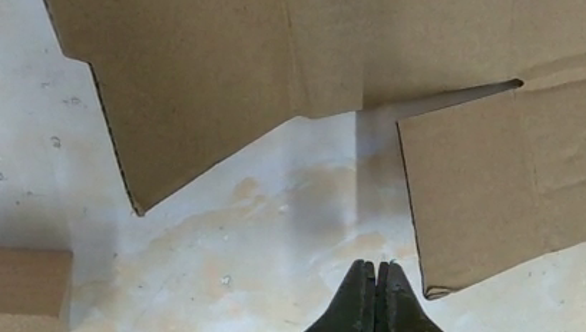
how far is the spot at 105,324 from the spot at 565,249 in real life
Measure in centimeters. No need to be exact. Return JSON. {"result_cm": 13}
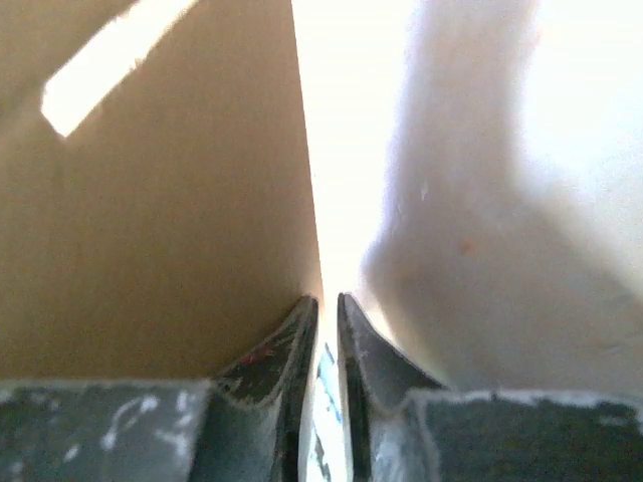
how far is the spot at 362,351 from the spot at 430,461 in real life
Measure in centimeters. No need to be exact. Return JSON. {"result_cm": 6}
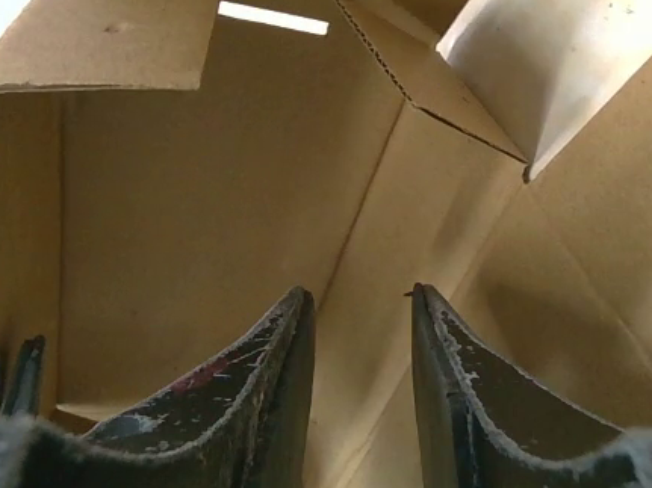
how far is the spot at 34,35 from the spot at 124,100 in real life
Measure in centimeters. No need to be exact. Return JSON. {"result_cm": 4}
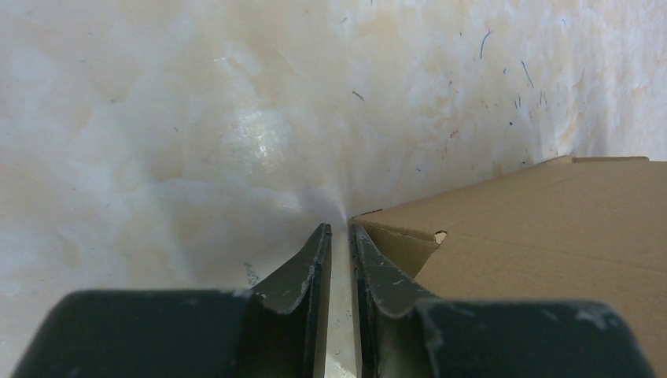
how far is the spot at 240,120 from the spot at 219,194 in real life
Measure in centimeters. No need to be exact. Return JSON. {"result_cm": 3}
